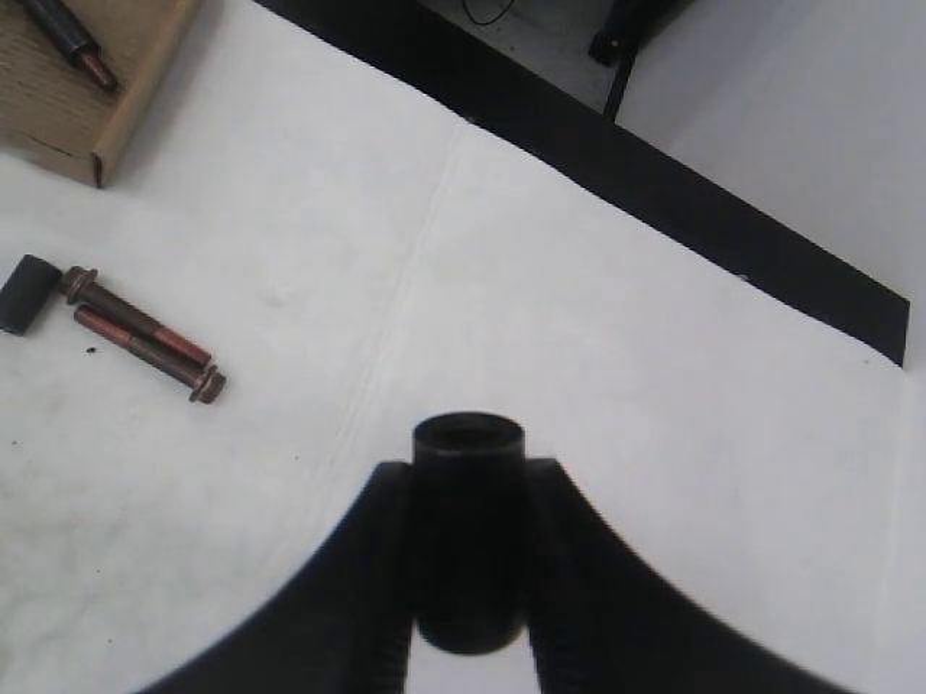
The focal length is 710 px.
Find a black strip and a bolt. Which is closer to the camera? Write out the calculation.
Black strip: at (400, 36), depth ~ 44.3 cm
Bolt: at (207, 382), depth ~ 33.9 cm
Compare the depths: 33.9 < 44.3
Answer: bolt
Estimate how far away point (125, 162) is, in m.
0.363
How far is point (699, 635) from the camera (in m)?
0.069
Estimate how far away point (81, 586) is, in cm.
31.5
